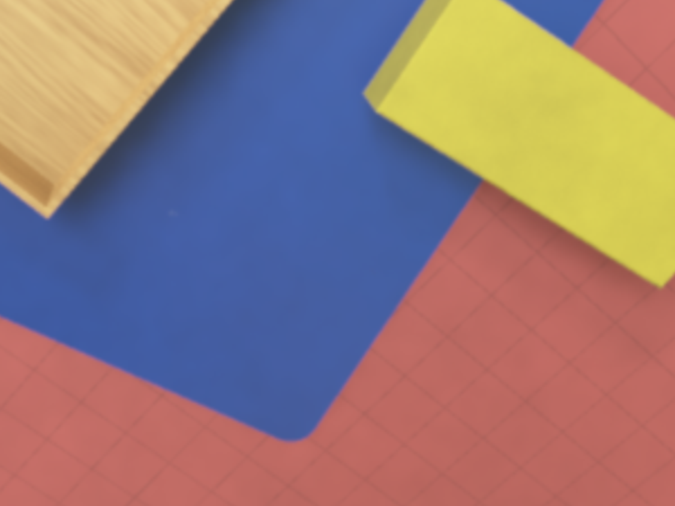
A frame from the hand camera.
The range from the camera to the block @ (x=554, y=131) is 41.9 centimetres.
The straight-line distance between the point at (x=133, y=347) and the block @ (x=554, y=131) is 21.5 centimetres.
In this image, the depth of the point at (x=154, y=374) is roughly 47.3 centimetres.
